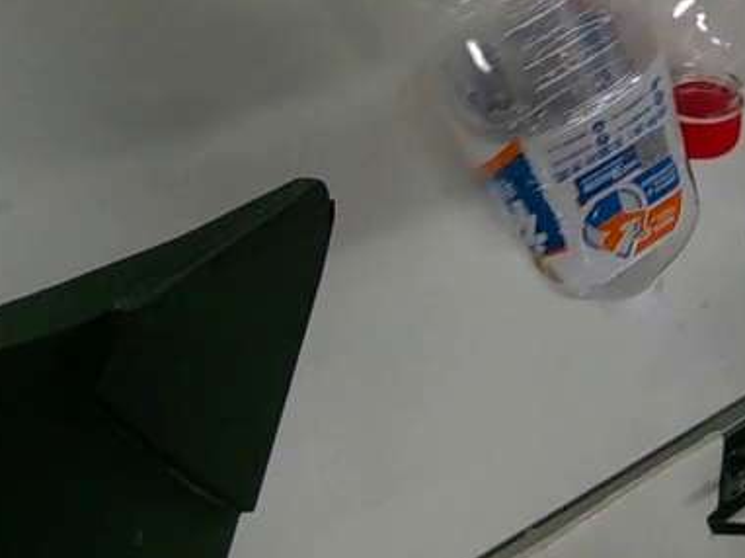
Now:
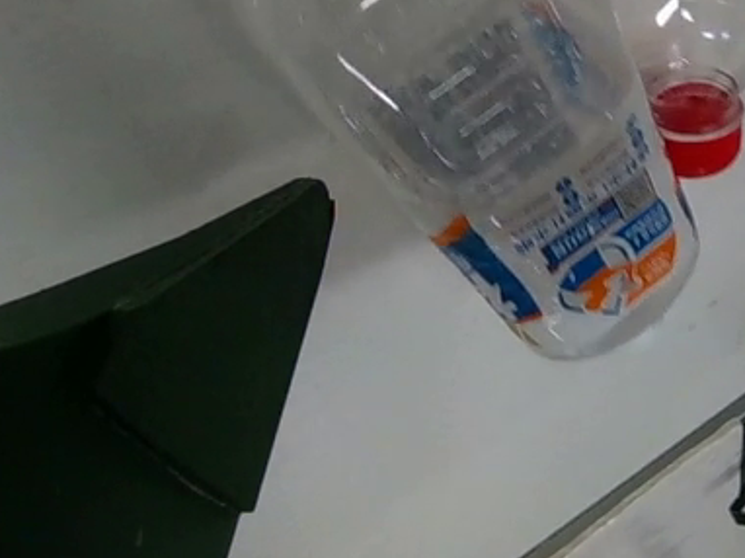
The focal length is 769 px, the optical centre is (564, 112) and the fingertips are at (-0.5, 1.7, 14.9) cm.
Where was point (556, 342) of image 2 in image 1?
[573, 282]
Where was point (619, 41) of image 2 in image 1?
[650, 19]
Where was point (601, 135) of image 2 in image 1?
[631, 90]
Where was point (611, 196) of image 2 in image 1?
[633, 145]
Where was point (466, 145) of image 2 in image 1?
[525, 83]
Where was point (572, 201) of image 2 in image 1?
[603, 143]
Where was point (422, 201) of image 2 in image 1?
[484, 126]
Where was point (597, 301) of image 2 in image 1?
[613, 242]
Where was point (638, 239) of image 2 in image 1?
[651, 189]
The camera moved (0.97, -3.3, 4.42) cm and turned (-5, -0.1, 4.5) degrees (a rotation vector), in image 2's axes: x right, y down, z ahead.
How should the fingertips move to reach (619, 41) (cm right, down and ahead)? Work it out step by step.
In image 1: (650, 19)
Lens distortion: small
Corrected for the turn = (650, 19) rotated by (5, 0.1, -4.5) degrees = (642, -57)
Parallax in y = -57 − 41 = -98 px
Pixels from centre = -57 − 112 = -169 px
Depth = (focal length × move down − pixels from centre × move ahead) / parallax = (769 × (-3.3) − (-169) × 4.42) / (-98) = (-2537.7 − (-746.98)) / (-98) = -1790.72 / (-98) = 18.3 cm
Right of the camera = (x − centre x) × depth / focal length = (619 − 564) × 18.3 / 769 = 1.3 cm
Down from the camera = (y − centre y) × depth / focal length = (41 − 112) × 18.3 / 769 = -1.7 cm
From the fingertips = (right, down, depth) − fingertips = (1.3, -1.7, 18.3) − (-0.5, 1.7, 14.9) = (1.8, -3.4, 3.4) cm
Between the fingers? no
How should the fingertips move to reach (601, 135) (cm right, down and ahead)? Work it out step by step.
In image 1: (631, 90)
Lens distortion: small
Corrected for the turn = (631, 90) rotated by (5, 0.1, -4.5) degrees = (628, 17)
Parallax in y = 17 − 135 = -118 px
Pixels from centre = 17 − 112 = -95 px
Depth = (focal length × move down − pixels from centre × move ahead) / parallax = (769 × (-3.3) − (-95) × 4.42) / (-118) = (-2537.7 − (-419.9)) / (-118) = -2117.8 / (-118) = 17.9 cm
Right of the camera = (x − centre x) × depth / focal length = (601 − 564) × 17.9 / 769 = 0.9 cm
Down from the camera = (y − centre y) × depth / focal length = (135 − 112) × 17.9 / 769 = 0.5 cm
From the fingertips = (right, down, depth) − fingertips = (0.9, 0.5, 17.9) − (-0.5, 1.7, 14.9) = (1.4, -1.2, 3.0) cm
Between the fingers? no
